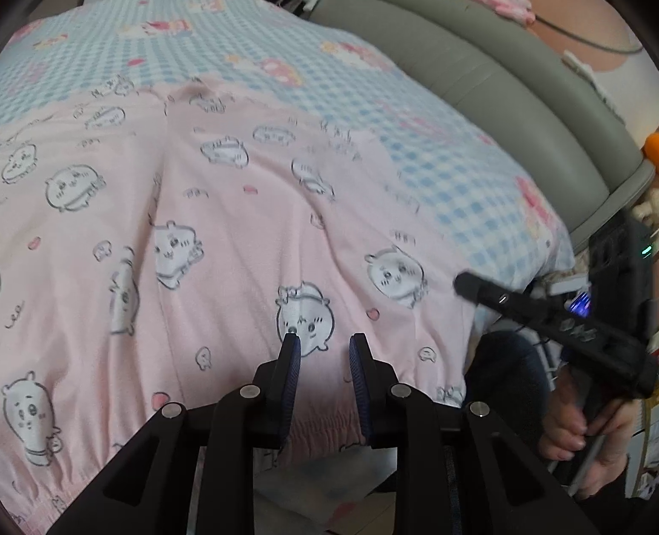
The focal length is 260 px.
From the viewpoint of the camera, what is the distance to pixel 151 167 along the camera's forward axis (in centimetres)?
13.9

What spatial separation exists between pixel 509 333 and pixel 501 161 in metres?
0.342

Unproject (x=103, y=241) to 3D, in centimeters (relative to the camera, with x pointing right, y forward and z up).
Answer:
(-11.9, 10.0, 1.5)

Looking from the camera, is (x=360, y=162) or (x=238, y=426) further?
(x=360, y=162)

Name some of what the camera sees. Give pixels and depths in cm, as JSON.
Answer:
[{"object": "checked bed", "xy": [478, 179], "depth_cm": 30.3}, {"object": "pink printed garment", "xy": [227, 230], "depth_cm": 14.2}]

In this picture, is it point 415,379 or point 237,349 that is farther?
point 415,379

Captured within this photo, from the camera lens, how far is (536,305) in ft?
0.399

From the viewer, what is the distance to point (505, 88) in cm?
48.0

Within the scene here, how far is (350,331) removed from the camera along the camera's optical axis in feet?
0.459

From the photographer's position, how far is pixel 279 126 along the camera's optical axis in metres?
0.241

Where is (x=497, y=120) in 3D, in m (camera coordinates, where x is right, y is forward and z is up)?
(0.454, 0.522, 0.401)

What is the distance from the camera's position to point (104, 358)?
7.7 cm

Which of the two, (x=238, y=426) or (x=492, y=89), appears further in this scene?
(x=492, y=89)

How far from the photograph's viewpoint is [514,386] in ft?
0.664

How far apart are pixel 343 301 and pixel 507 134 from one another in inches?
27.84

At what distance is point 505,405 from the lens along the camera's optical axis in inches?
7.62

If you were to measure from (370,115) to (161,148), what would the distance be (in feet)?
1.135

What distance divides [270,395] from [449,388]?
11.9cm
